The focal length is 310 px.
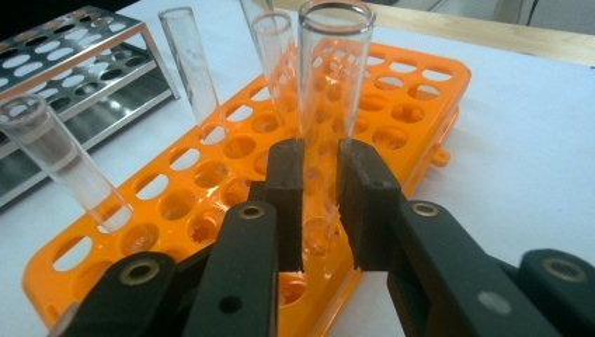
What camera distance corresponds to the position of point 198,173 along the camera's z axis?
0.530ft

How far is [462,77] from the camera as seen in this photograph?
0.606ft

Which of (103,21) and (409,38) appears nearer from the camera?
(103,21)

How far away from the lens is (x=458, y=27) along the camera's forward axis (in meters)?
0.36

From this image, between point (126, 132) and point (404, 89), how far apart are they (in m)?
0.23

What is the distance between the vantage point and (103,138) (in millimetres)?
257

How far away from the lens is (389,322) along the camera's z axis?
147 mm

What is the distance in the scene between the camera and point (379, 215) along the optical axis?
7.4 cm

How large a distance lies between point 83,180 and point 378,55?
191 mm

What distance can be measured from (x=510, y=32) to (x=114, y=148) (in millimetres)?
422

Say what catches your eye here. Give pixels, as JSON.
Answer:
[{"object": "clear test tube", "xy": [330, 84]}]

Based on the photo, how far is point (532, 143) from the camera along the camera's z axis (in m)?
0.21

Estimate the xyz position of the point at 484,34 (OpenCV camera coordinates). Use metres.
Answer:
(0.212, -0.151, 0.342)

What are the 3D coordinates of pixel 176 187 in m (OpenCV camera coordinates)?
(-0.062, 0.010, 0.155)

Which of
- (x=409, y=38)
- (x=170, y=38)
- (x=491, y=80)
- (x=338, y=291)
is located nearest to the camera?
(x=338, y=291)

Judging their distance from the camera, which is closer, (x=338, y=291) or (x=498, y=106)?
(x=338, y=291)

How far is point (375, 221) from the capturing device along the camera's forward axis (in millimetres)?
74

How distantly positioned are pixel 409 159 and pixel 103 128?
0.25m
